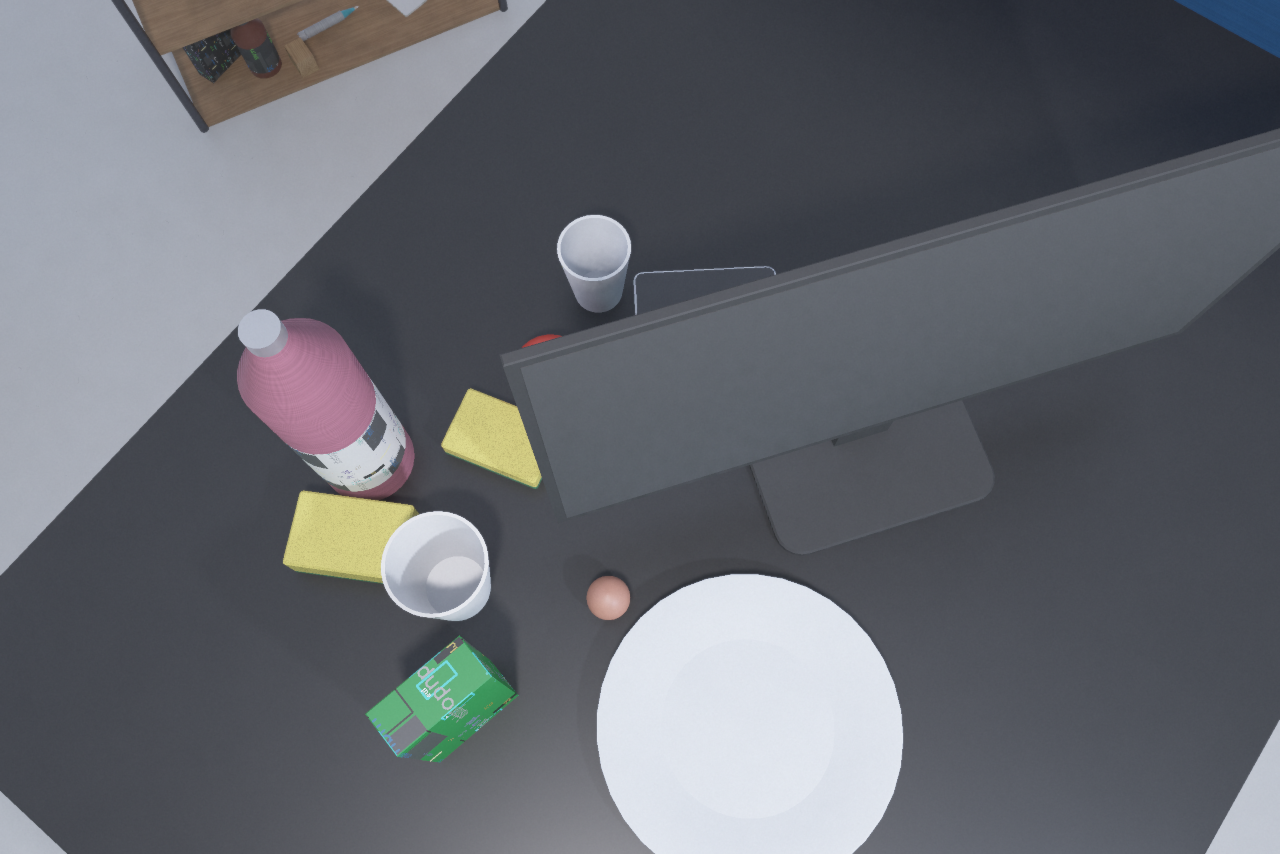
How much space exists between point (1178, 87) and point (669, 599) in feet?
2.597

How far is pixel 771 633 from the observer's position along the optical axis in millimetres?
988

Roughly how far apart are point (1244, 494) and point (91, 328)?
5.862 ft

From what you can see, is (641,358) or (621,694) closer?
(641,358)

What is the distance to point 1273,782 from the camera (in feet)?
5.395

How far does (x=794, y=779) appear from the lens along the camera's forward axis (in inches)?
37.41

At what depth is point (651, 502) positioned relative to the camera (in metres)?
1.036

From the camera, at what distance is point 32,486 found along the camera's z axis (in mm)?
1814

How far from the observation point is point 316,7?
2.111 meters

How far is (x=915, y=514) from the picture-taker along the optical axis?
101.9 centimetres

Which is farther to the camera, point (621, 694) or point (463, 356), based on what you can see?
point (463, 356)

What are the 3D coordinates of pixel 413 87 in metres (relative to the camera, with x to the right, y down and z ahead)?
(-0.430, -0.645, 2.058)

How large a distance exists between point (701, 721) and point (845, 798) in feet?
0.457

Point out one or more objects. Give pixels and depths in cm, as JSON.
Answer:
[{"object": "cup", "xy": [595, 258], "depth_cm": 109.1}, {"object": "box", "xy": [442, 703], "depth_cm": 81.1}]

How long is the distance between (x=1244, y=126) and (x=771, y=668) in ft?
2.552

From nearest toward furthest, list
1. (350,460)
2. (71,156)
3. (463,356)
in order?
(350,460) < (463,356) < (71,156)

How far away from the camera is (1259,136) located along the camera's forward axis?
2.110 ft

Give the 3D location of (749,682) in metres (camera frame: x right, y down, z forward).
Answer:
(0.099, 0.230, 0.977)
